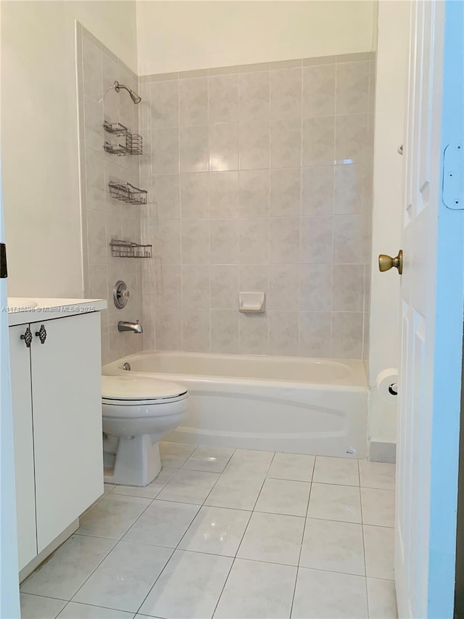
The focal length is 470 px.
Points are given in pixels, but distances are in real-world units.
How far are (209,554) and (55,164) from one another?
1895mm

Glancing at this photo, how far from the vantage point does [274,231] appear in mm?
3150

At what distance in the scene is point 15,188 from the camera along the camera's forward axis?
6.75ft

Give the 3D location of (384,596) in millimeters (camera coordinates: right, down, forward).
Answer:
(448, 842, 1387)

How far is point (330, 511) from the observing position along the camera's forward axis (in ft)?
6.19

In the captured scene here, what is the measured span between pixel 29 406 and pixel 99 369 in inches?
15.0

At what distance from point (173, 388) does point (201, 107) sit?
202 cm

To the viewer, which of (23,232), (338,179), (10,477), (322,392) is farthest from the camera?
(338,179)

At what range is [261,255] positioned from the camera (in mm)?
3188

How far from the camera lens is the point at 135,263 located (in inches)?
128

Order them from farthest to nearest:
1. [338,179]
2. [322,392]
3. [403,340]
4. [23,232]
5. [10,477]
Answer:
[338,179] > [322,392] > [23,232] > [403,340] > [10,477]

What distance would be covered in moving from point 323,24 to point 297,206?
3.67ft

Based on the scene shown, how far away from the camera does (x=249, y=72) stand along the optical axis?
308 centimetres

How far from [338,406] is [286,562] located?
1.03 m

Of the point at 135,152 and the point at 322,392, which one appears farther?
the point at 135,152

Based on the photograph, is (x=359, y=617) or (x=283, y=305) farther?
(x=283, y=305)

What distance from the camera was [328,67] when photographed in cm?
296

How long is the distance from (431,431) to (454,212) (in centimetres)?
33

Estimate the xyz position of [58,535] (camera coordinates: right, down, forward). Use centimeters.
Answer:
(-57, 74, 154)

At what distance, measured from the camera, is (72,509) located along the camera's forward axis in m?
1.52

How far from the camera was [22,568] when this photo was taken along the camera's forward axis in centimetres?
128

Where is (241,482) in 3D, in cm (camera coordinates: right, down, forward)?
(4, 79, 216)

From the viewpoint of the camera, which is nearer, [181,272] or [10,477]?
[10,477]
